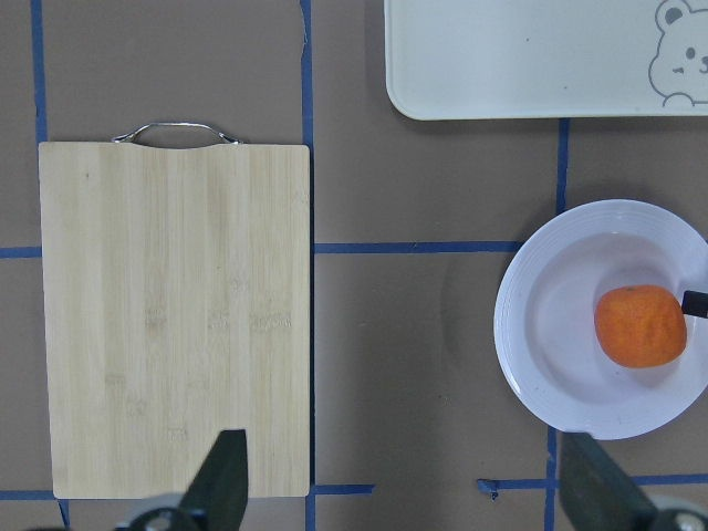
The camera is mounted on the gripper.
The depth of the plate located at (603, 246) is 0.473 m.
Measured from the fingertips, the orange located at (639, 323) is 0.354 m away.
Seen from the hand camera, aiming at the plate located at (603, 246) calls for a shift up.
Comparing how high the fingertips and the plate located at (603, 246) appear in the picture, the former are lower.
